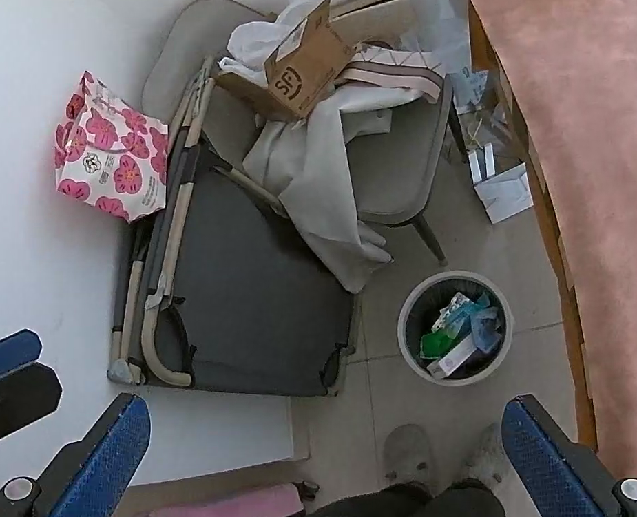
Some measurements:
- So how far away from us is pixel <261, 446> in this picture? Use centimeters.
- ~101.8 centimeters
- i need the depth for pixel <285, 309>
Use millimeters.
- ~891 millimeters
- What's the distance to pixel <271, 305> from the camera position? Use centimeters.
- ~85.2 centimeters
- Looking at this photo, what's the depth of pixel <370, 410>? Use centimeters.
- ~113.9 centimeters
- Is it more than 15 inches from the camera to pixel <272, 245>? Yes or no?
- Yes
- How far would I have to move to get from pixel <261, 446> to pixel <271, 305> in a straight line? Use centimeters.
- ~42.7 centimeters
